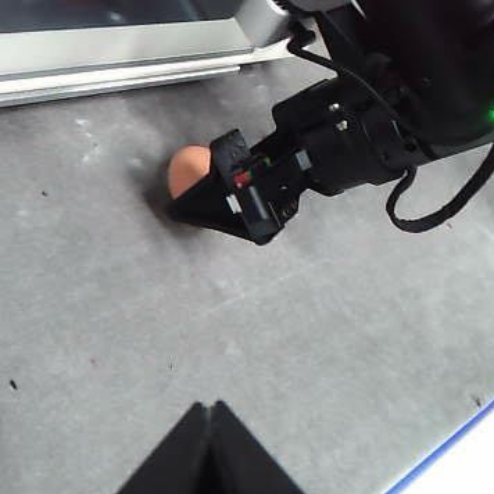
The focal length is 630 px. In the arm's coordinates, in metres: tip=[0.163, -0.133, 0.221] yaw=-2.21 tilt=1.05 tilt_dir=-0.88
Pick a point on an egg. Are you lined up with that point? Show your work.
Egg: at (189, 165)
Spot straight below the gripper: below the image
Offset right in the image ≈ 0.050 m
Offset up in the image ≈ 0.246 m
Image right, in the arm's axes = (cos(yaw), sin(yaw)) = (cos(-2.21), sin(-2.21)) = (-0.597, -0.803)
Image up, in the arm's axes = (-sin(yaw), cos(yaw)) = (0.803, -0.597)
Move = offset right × image right + offset up × image up = 0.050 × (-0.597, -0.803) + 0.246 × (0.803, -0.597) = (0.168, -0.187) m
New position = tip + move = (0.163, -0.133) + (0.168, -0.187) = (0.331, -0.320) m
Distance to move = √(0.168² + (-0.187)²) = 0.251 m
Lined up (within 0.02 m)? 0.251 ≥ 0.02, so no
